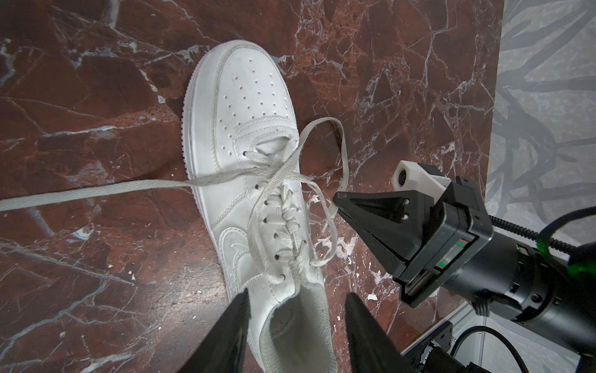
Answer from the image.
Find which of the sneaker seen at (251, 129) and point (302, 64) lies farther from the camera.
Point (302, 64)
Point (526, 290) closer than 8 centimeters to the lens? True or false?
False
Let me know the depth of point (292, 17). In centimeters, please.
23.1 centimeters
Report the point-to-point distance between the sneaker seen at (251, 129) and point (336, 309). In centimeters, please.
28.5 centimeters
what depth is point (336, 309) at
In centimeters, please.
32.0 centimeters
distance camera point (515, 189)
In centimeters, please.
53.5 centimeters
